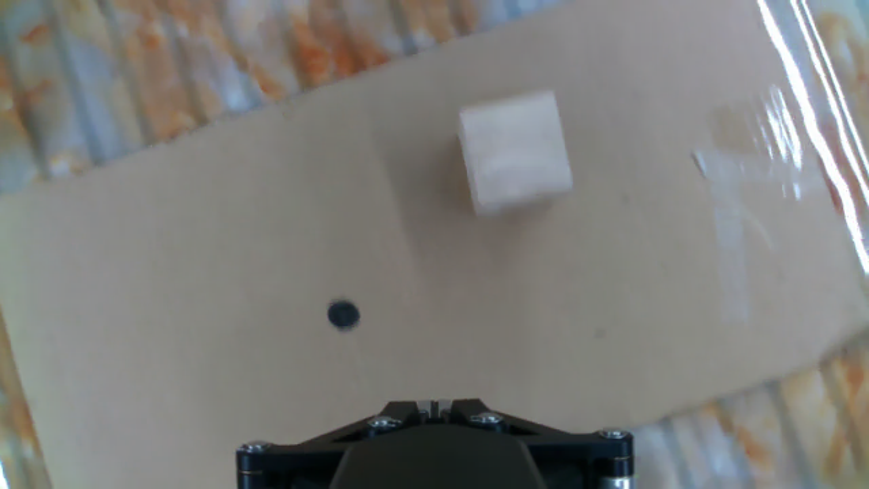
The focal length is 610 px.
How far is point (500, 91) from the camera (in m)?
0.440
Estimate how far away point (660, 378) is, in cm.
42.7
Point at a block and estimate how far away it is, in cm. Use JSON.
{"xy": [511, 135], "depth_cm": 37.5}
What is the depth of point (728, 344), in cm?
42.8
